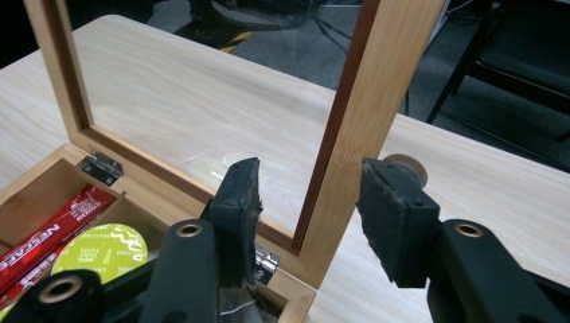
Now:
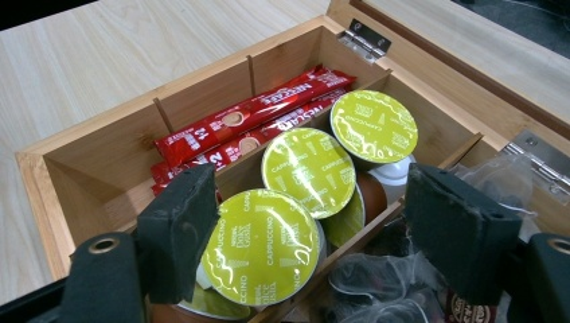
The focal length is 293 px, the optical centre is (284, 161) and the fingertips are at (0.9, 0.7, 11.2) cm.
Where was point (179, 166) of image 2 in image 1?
out of view
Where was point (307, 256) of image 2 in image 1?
out of view
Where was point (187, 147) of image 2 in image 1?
out of view
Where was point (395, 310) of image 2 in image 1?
out of view
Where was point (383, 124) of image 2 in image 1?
[108, 262]
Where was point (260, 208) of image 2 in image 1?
out of view
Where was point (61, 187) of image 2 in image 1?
out of view
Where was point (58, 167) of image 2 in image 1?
out of view
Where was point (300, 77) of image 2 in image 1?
[64, 208]
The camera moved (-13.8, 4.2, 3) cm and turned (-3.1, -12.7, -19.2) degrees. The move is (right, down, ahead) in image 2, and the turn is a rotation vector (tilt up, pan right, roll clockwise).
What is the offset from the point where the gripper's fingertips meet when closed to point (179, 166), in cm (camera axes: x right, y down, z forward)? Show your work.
Same point in image 1: out of view, so can't triangulate
Depth ≈ 18.0 cm
Right of the camera = (x − centre x) × depth ÷ focal length = (179 − 284) × 18.0 ÷ 293 = -6.5 cm
Down from the camera = (y − centre y) × depth ÷ focal length = (166 − 161) × 18.0 ÷ 293 = 0.3 cm
From the fingertips = (right, down, depth) − fingertips = (-6.5, 0.3, 18.0) − (0.9, 0.7, 11.2) = (-7.4, -0.4, 6.8) cm
Between the fingers? no
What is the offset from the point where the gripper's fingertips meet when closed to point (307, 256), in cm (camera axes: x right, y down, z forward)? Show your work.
Same point in image 1: out of view, so can't triangulate
Depth ≈ 12.5 cm
Right of the camera = (x − centre x) × depth ÷ focal length = (307 − 284) × 12.5 ÷ 293 = 1.0 cm
Down from the camera = (y − centre y) × depth ÷ focal length = (256 − 161) × 12.5 ÷ 293 = 4.1 cm
From the fingertips = (right, down, depth) − fingertips = (1.0, 4.1, 12.5) − (0.9, 0.7, 11.2) = (0.1, 3.4, 1.3) cm
Between the fingers? no
